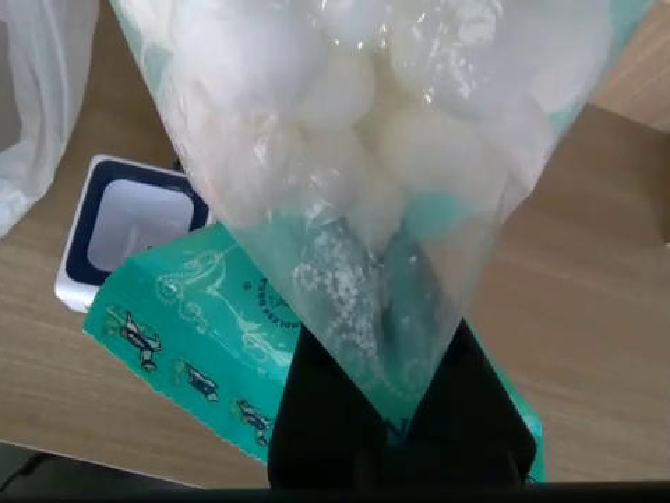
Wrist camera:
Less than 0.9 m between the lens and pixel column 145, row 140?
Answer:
yes
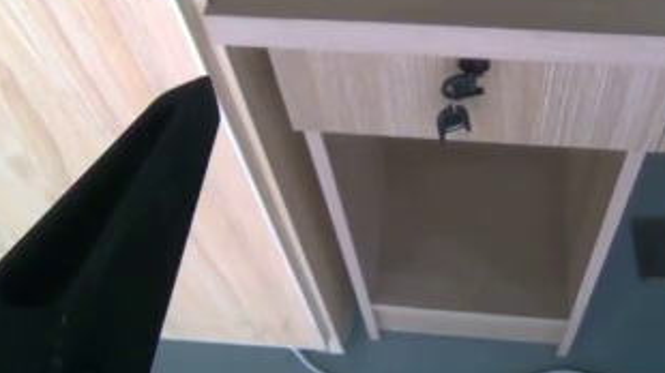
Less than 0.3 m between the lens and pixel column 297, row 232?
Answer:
no
